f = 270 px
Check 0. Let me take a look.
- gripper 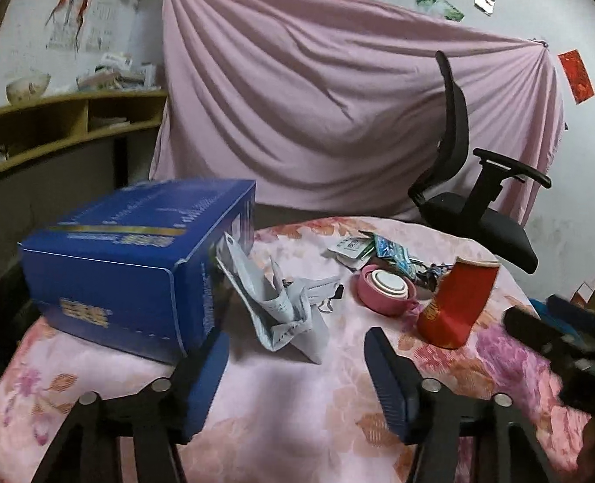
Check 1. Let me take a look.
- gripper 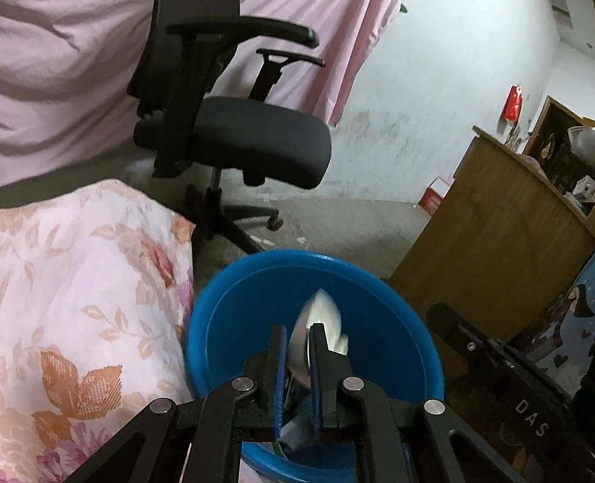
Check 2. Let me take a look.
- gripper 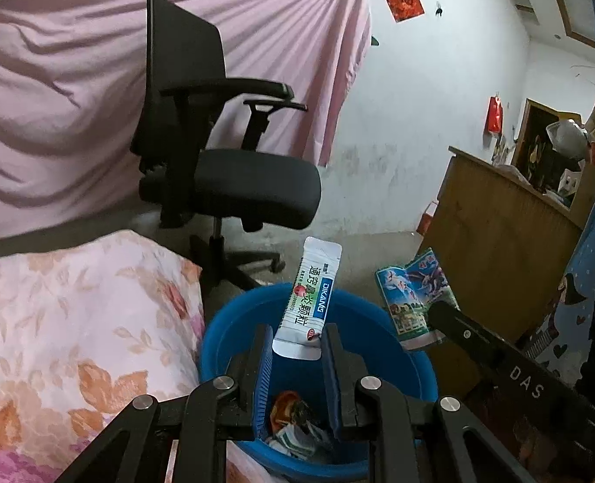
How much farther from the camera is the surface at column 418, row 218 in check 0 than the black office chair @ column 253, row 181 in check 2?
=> 55.1 cm.
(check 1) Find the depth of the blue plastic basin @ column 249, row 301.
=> ~29.9 cm.
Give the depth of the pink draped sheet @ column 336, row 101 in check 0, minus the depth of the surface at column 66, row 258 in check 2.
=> 74.2 cm.
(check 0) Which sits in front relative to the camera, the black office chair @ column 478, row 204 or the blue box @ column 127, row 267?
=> The blue box.
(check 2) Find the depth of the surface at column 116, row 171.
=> ~74.7 cm.
